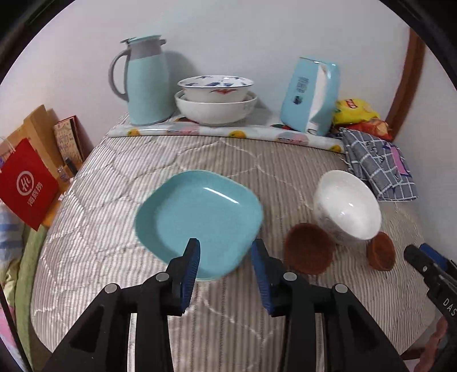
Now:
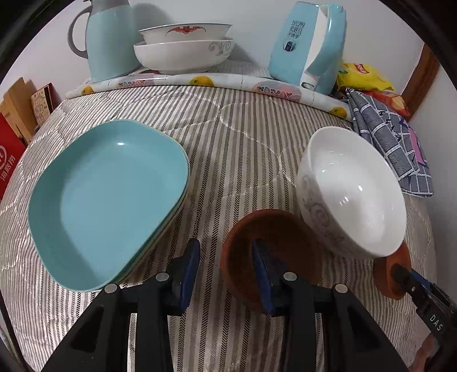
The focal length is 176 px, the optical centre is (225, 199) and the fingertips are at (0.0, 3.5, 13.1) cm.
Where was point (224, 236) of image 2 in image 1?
[279, 245]
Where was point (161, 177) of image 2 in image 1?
[238, 212]
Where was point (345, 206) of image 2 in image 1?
[343, 217]
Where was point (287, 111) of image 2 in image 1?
[299, 155]
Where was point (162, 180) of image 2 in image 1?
[240, 213]
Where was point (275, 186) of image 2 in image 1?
[300, 210]
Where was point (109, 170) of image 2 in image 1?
[195, 206]
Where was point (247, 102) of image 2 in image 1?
[272, 151]
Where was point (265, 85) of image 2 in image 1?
[282, 136]
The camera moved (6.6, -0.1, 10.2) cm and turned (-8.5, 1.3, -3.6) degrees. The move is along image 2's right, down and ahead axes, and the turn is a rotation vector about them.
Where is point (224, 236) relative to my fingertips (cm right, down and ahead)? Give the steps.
In image 1: (279, 245)
Lens distortion: small
Corrected for the turn = (279, 245) rotated by (8.5, -1.3, 3.6) degrees = (271, 221)
Shift in x = 271 − 224 = 47 px
Pixels from centre = 271 − 225 = 46 px
Depth = (focal length × move right − pixels from centre × move ahead) ÷ shift = (176 × 6.6 − 46 × 10.2) ÷ 47 = (1161.6 − 469.2) ÷ 47 = 692.4 ÷ 47 = 14.7 cm
Right of the camera = (x − centre x) × depth ÷ focal length = (224 − 225) × 14.7 ÷ 176 = -0.1 cm
Down from the camera = (y − centre y) × depth ÷ focal length = (236 − 199) × 14.7 ÷ 176 = 3.1 cm
Offset = (right, down, depth) − fingertips = (-0.1, 3.1, 14.7) − (0.0, 3.5, 13.1) = (-0.1, -0.4, 1.6) cm
Between the fingers? no
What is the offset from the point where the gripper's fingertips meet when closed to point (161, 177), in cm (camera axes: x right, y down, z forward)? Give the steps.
In image 1: (238, 212)
Lens distortion: small
Corrected for the turn = (238, 212) rotated by (8.5, -1.3, 3.6) degrees = (234, 187)
Shift in x = 234 − 161 = 73 px
Pixels from centre = 234 − 225 = 9 px
Depth = (focal length × move right − pixels from centre × move ahead) ÷ shift = (176 × 6.6 − 9 × 10.2) ÷ 73 = (1161.6 − 91.8) ÷ 73 = 1069.8 ÷ 73 = 14.7 cm
Right of the camera ≈ -5.7 cm
Down from the camera ≈ -1.9 cm
Offset = (right, down, depth) − fingertips = (-5.7, -1.9, 14.7) − (0.0, 3.5, 13.1) = (-5.7, -5.4, 1.6) cm
Between the fingers? no
